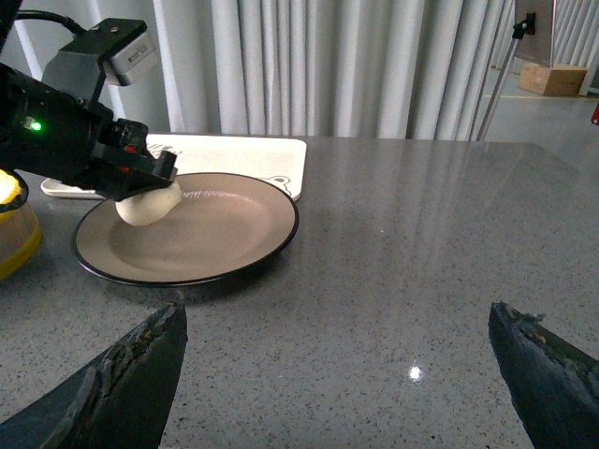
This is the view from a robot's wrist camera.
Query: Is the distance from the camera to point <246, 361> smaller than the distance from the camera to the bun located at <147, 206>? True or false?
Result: True
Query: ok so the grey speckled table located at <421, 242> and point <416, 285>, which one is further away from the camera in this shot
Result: The grey speckled table located at <421, 242>
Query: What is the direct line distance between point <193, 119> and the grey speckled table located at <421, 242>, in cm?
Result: 57 cm
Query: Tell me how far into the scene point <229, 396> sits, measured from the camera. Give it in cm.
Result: 26 cm
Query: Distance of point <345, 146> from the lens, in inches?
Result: 30 in
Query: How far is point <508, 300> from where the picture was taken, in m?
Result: 0.36 m
